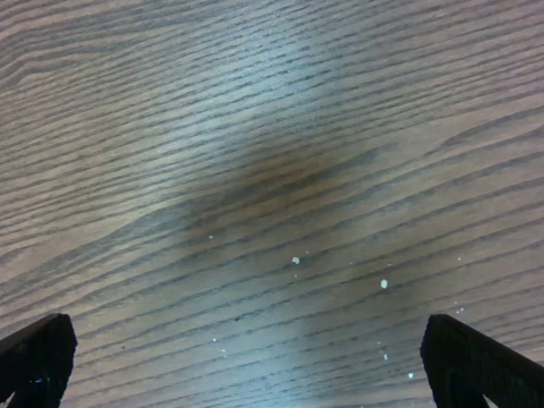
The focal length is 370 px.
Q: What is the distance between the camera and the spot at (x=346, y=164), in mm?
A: roughly 178 mm
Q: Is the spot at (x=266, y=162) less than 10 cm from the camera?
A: no
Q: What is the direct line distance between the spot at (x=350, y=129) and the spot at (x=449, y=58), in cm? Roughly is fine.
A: roughly 5 cm
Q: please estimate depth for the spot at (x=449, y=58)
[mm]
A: roughly 169 mm
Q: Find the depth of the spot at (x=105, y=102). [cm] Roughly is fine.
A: roughly 17 cm
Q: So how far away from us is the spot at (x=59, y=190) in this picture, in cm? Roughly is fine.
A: roughly 18 cm
